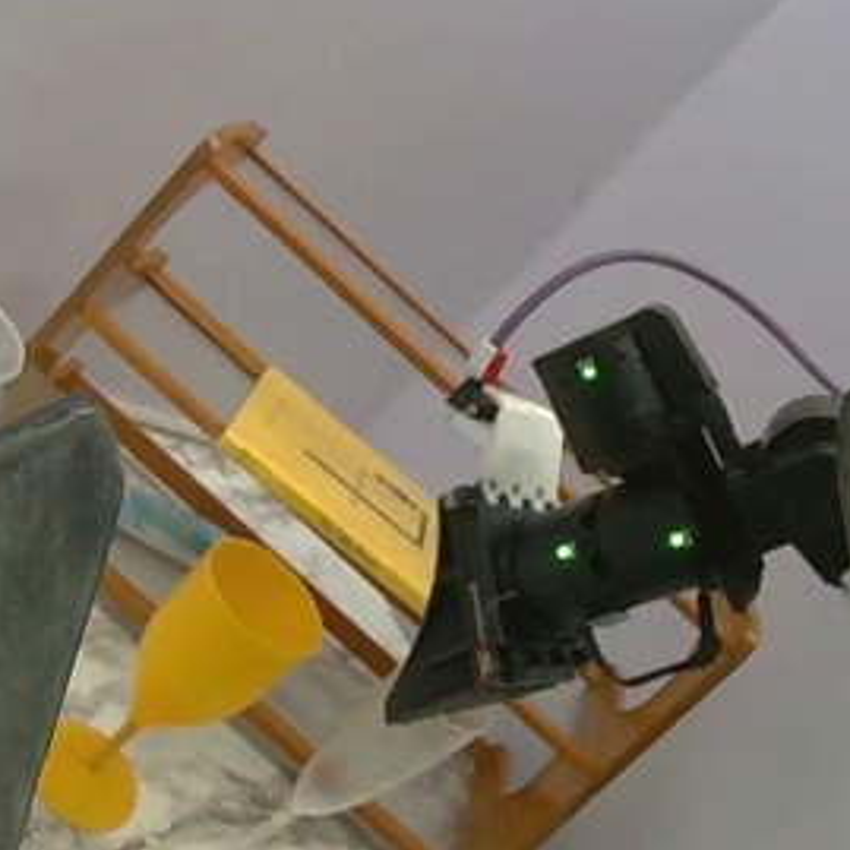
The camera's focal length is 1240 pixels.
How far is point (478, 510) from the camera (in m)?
0.594
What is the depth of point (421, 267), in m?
1.190
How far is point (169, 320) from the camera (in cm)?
93.5
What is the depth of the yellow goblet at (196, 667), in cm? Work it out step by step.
True size ≈ 18.4 cm
Endpoints: (52, 811), (292, 572)
Size in pixels = √((292 − 52)² + (811 − 572)²) = 339 px
Depth = focal length × true size / size in pixels = 1240 × 18.4 / 339 = 67.3 cm
